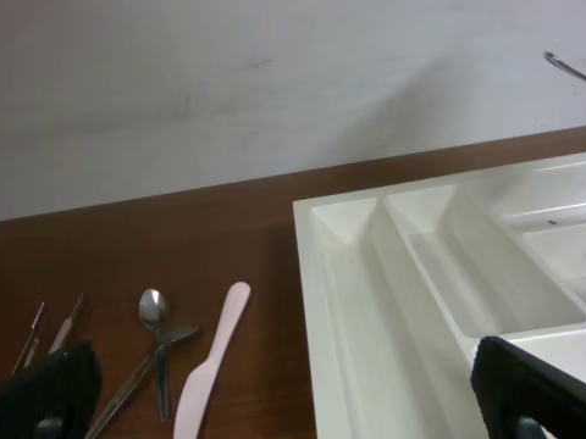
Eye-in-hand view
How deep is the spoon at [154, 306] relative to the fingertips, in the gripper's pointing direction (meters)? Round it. 0.22 meters
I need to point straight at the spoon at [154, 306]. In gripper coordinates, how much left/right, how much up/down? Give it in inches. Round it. left by 5 inches, down by 6 inches
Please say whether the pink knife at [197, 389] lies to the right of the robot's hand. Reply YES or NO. NO
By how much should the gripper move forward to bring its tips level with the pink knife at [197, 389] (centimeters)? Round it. 14 centimeters
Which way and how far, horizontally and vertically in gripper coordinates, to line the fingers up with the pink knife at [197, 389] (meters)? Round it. left by 0.07 meters, down by 0.18 meters
